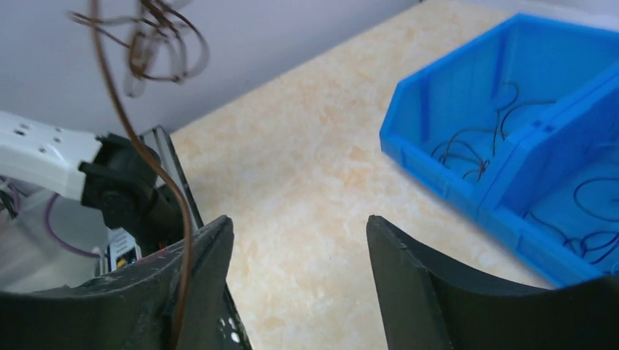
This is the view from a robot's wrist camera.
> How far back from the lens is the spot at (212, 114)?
approx. 25.6 in
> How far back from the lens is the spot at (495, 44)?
approx. 15.8 in
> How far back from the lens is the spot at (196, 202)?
approx. 19.1 in
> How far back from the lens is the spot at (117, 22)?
approx. 21.5 in
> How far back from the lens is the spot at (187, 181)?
approx. 20.7 in
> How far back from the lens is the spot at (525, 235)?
approx. 10.6 in
